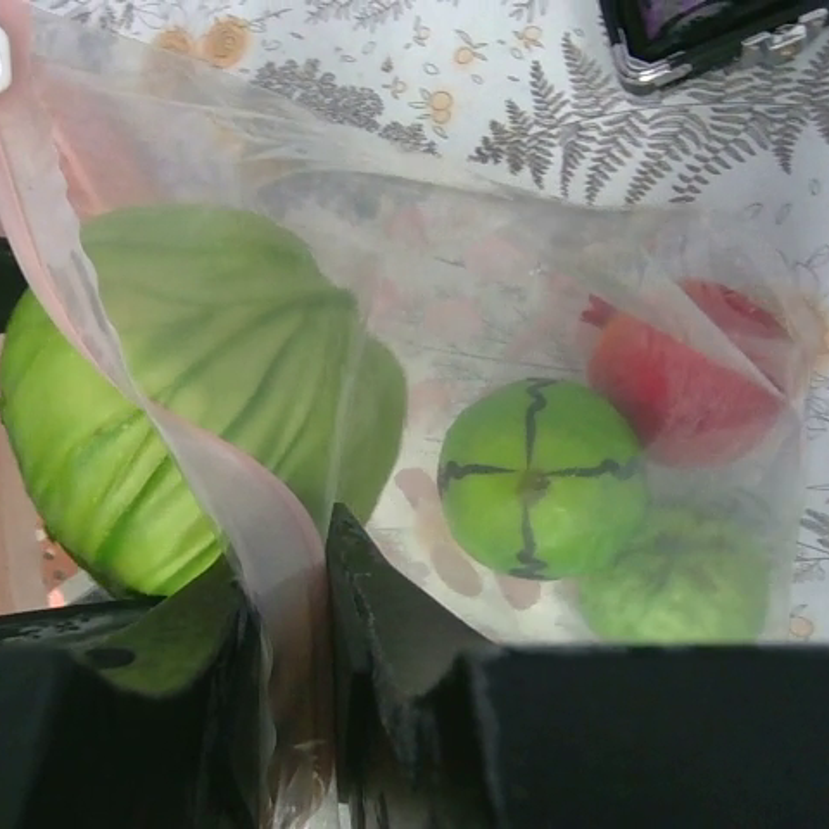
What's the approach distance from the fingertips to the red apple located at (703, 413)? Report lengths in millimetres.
The red apple located at (703, 413) is 123 mm ahead.
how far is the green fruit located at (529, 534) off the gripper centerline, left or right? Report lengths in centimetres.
My estimate is 8.6 cm right.
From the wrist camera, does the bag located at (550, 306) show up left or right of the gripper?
The bag located at (550, 306)? right.
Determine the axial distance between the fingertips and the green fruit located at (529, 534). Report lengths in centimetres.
6.8 cm forward.
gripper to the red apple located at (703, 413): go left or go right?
right
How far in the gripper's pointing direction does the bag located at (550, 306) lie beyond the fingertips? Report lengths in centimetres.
Still 17.2 cm.
